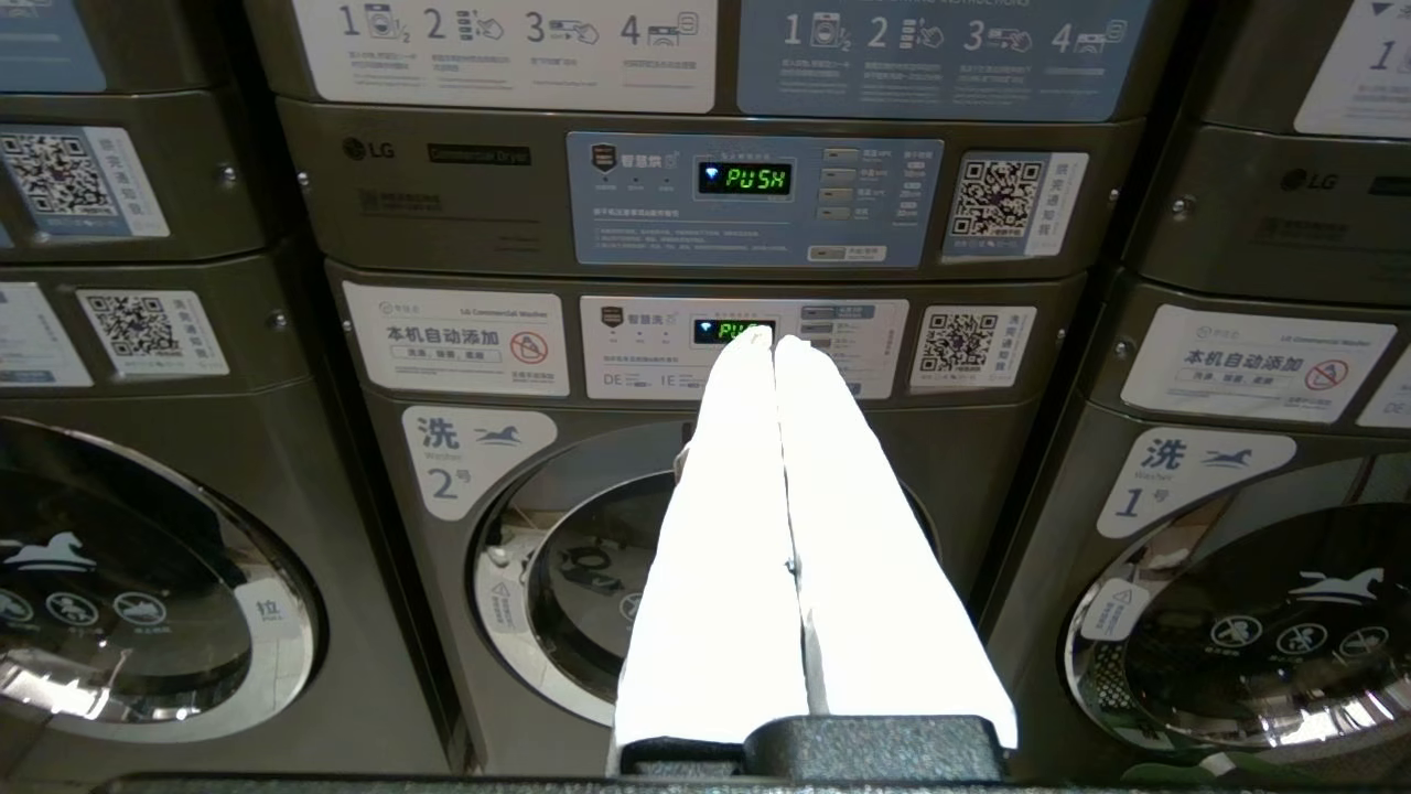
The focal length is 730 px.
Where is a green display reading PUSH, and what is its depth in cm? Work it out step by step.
Position in the image: (728, 178)
Edge pixels: (698, 178), (790, 178)
Span in the image = 790 - 698 = 92 px
Actual span ≈ 7.0 cm
Depth = focal length · actual span / span in the image = 730 · 7.0 / 92 = 55.5 cm
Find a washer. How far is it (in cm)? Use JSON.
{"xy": [1197, 630], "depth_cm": 84.3}
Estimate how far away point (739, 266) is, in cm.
59.2
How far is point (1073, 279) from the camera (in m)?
0.626
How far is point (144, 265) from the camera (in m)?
0.605
